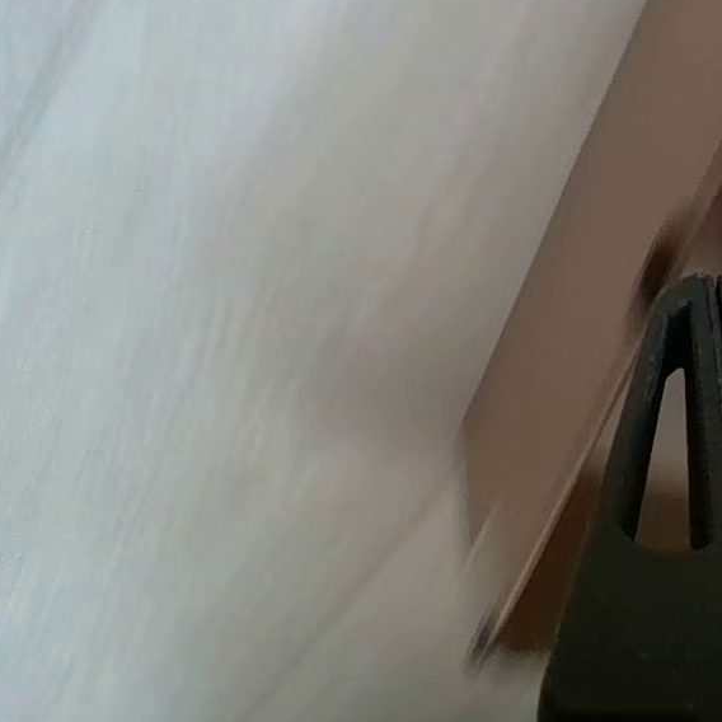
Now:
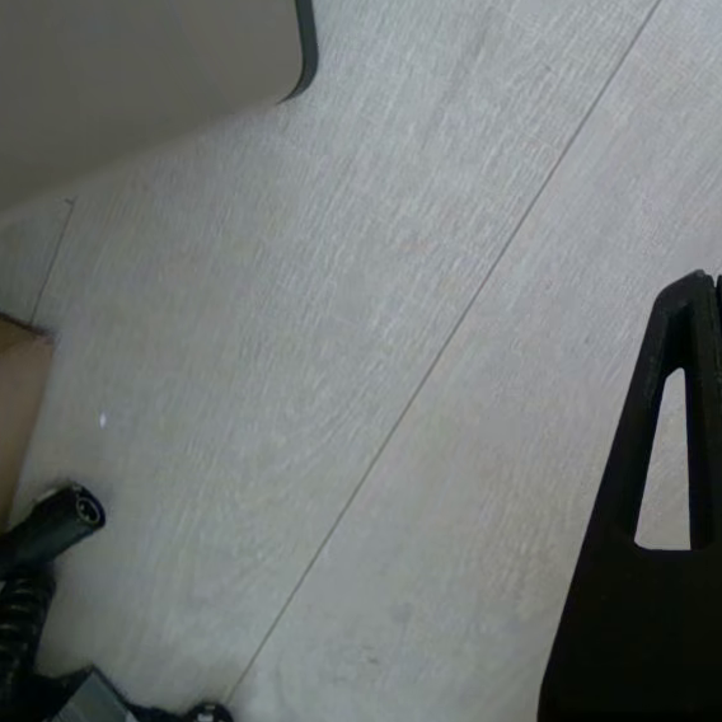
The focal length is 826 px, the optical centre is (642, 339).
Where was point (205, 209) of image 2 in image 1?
out of view
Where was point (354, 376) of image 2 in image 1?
out of view
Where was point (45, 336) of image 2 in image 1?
out of view
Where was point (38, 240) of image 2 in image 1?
out of view
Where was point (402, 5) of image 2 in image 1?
out of view
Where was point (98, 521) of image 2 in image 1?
out of view
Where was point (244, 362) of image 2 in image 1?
out of view
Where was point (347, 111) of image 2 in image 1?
out of view
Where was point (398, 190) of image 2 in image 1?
out of view
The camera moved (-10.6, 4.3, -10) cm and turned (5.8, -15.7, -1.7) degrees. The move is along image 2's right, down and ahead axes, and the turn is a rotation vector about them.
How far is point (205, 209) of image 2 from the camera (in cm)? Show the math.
Match in image 1: out of view, so can't triangulate
Depth by eye: about 44.7 cm
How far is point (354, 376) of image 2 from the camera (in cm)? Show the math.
Match in image 1: out of view, so can't triangulate
Depth by eye: about 48.8 cm
